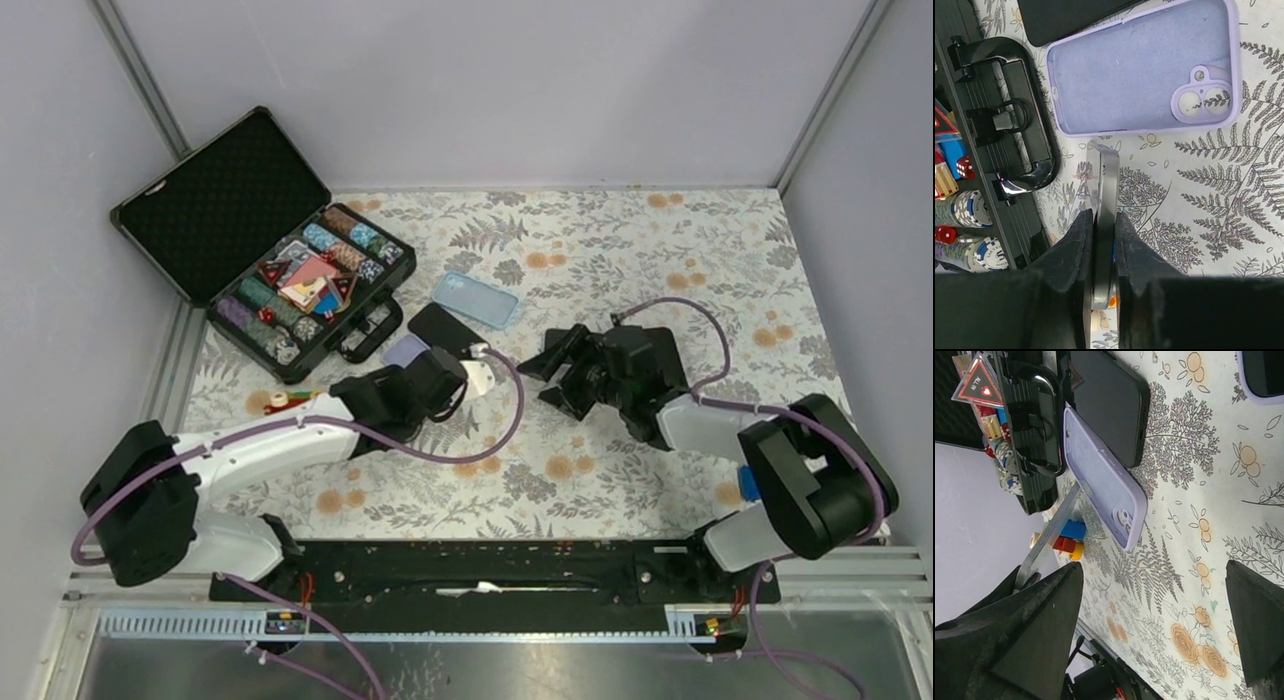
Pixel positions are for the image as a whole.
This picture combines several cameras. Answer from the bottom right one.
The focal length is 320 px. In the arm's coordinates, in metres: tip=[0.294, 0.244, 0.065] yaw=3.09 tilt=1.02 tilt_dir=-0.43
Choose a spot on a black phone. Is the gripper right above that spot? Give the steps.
Black phone: at (1109, 402)
Where the gripper would land: (1243, 529)
Gap right in the picture: about -0.138 m
Gap up in the picture: about 0.050 m
Picture right, in the arm's axes = (cos(yaw), sin(yaw)) = (cos(3.09), sin(3.09)) = (-0.999, 0.052)
Picture up, in the arm's axes = (-sin(yaw), cos(yaw)) = (-0.052, -0.999)
Move = gap right * picture right + gap up * picture up = -0.138 * (-0.999, 0.052) + 0.050 * (-0.052, -0.999) = (0.135, -0.057) m
New position = tip + move = (0.294, 0.244) + (0.135, -0.057) = (0.429, 0.187) m
Distance to move = sqrt(0.135^2 + (-0.057)^2) = 0.147 m
Lined up (within 0.02 m)? 0.147 >= 0.02, so no
